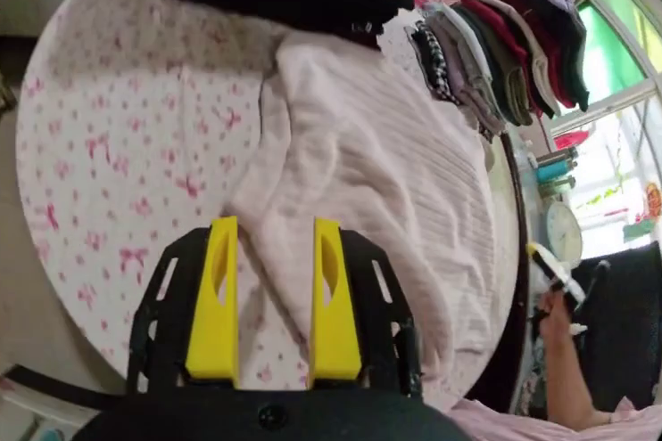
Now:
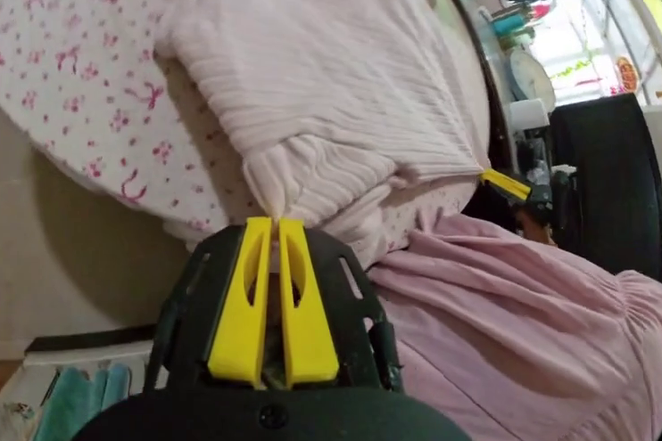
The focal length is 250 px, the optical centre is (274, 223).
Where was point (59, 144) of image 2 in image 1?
[112, 349]
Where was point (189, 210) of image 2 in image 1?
hidden
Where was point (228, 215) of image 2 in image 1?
hidden
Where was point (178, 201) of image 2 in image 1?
hidden
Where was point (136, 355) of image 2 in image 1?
hidden
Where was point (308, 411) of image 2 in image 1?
on the gripper
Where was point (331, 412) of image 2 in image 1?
on the gripper
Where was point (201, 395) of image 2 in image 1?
on the gripper
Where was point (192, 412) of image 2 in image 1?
on the gripper
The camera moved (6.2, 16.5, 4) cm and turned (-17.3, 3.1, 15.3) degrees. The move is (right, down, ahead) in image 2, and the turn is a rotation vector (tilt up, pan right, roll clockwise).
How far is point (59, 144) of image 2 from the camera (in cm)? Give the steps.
In image 1: (112, 349)
Lens distortion: too large to triangulate
Estimated depth ≈ 17.0 cm
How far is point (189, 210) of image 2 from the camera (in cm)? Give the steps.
In image 1: hidden, so can't triangulate
Estimated depth ≈ 22.7 cm
